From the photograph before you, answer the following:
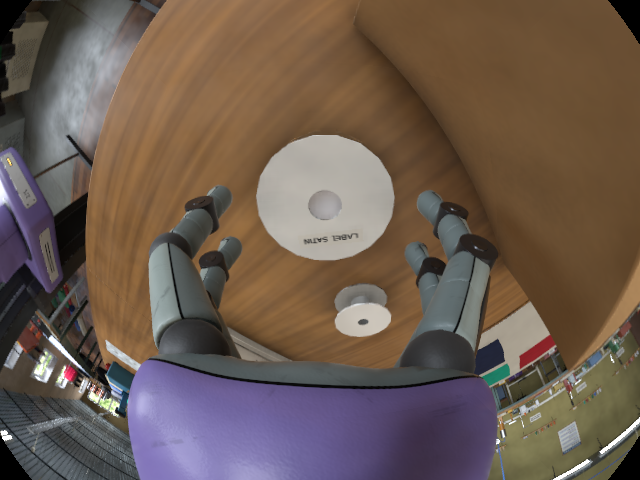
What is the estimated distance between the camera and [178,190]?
18.3cm

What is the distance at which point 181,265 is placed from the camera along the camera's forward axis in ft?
0.20

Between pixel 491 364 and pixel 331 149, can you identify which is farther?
pixel 491 364

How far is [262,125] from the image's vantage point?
0.500 ft

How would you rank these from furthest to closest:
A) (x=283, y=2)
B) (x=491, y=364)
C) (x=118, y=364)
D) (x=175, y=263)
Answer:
(x=118, y=364) → (x=491, y=364) → (x=283, y=2) → (x=175, y=263)

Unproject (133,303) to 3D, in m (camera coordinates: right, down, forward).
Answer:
(-0.343, 0.117, 0.305)

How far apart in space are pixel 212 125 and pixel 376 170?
13.2 cm

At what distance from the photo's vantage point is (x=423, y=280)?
115 mm

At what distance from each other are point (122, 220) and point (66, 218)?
1.965 feet

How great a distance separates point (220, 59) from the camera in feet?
0.40

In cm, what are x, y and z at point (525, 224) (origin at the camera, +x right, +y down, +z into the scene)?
(13.2, -1.0, 10.3)

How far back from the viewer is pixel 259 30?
0.357 ft

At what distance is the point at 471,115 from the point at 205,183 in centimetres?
20.4

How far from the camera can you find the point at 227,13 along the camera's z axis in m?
0.10

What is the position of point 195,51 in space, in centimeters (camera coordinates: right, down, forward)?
(-9.8, -14.8, 11.4)

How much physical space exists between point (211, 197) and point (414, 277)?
0.699 feet

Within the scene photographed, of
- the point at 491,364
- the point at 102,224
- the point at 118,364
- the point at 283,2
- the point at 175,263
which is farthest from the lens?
the point at 118,364

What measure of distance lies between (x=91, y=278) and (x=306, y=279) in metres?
0.45

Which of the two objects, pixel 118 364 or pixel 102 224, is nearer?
pixel 102 224

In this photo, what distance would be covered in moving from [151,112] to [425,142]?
0.24m

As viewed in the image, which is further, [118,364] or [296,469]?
[118,364]

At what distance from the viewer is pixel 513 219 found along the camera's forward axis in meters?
0.12

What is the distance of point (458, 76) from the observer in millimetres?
69
